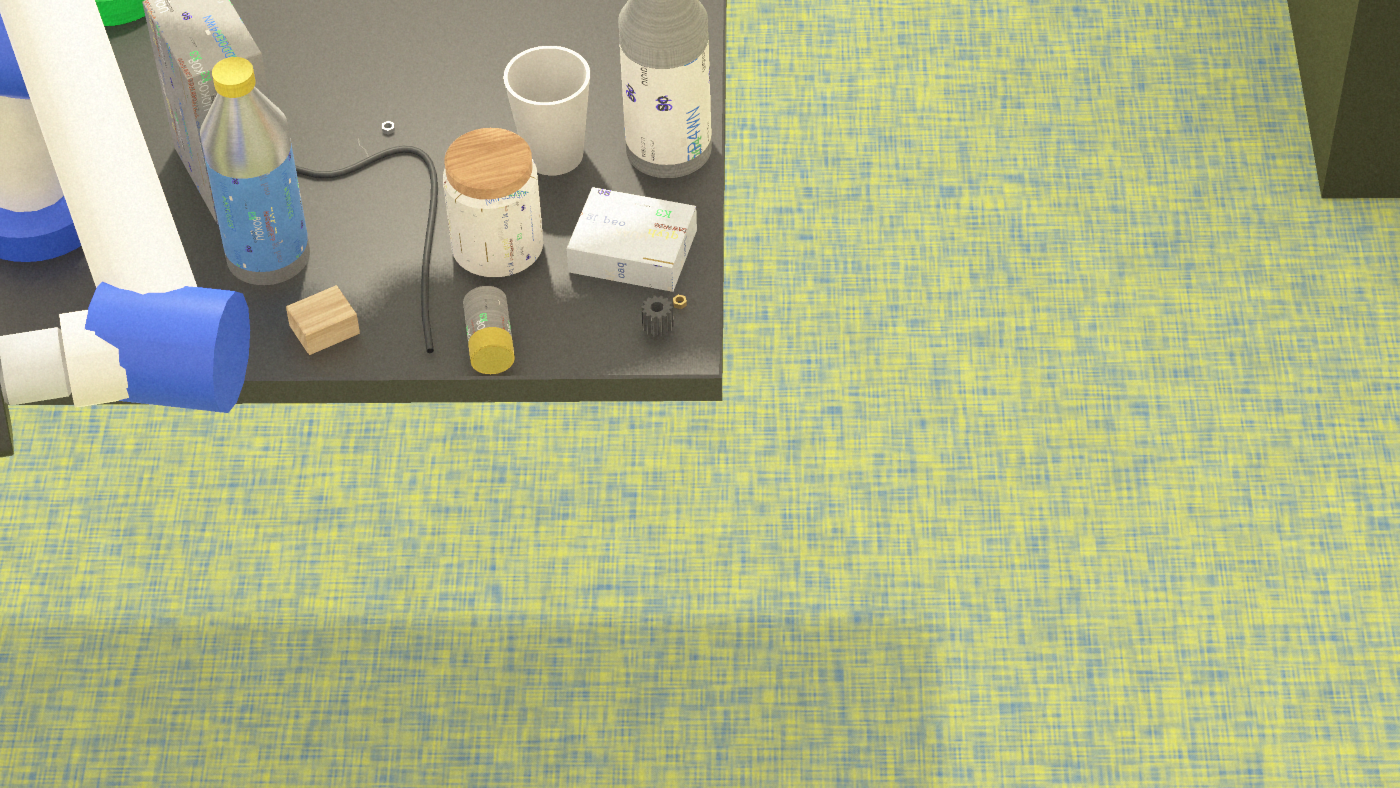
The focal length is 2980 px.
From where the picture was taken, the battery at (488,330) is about 7.3 ft away.
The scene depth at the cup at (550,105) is 7.5 ft.
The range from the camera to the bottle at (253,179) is 7.3 ft.
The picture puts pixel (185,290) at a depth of 6.8 ft.
